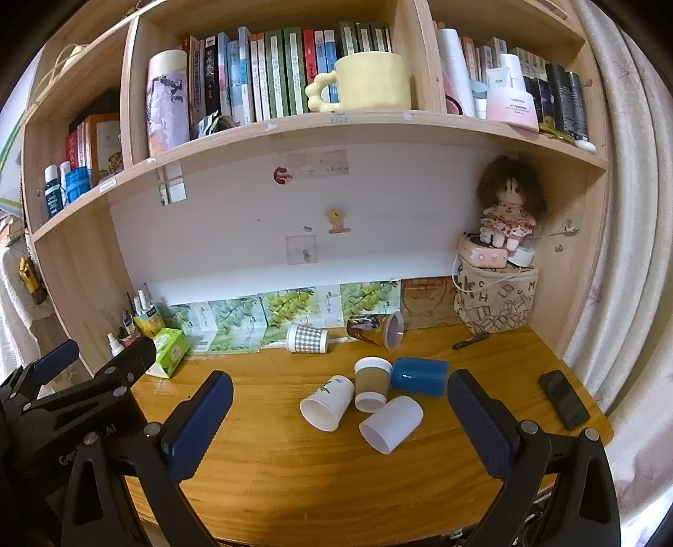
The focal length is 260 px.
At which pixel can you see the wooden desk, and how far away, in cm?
(295, 474), 33.7 cm

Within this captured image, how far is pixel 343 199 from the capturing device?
567mm

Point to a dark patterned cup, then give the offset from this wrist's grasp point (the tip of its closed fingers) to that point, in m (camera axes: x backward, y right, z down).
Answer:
(376, 329), offset (-0.432, 0.078, 0.034)

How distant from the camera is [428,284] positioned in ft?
2.236

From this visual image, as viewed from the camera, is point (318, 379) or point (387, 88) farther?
point (318, 379)

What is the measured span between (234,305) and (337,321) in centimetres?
29.4

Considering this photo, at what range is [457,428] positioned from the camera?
1.243ft

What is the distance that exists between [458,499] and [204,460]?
0.426 metres

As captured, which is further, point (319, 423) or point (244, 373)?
point (244, 373)

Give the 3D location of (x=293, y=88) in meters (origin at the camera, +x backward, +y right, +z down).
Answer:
(-0.317, -0.076, -0.338)

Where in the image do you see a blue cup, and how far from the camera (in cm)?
(419,376), 44.0 cm

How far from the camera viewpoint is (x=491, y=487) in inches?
10.47

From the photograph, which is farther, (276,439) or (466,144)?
(466,144)

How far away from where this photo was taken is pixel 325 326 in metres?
0.699

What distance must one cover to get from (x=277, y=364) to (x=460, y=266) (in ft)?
1.686

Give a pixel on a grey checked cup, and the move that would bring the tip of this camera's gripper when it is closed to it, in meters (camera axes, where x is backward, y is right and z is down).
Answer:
(306, 337), offset (-0.441, -0.076, 0.054)

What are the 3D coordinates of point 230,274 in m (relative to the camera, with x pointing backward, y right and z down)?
(-0.639, -0.290, -0.059)

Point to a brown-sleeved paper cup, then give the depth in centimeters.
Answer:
[371, 384], 43.2 centimeters

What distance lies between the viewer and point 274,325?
2.347 feet

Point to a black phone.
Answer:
(563,400)

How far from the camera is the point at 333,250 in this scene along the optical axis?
625 mm

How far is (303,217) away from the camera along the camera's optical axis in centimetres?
58.3

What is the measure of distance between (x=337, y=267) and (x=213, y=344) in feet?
1.327
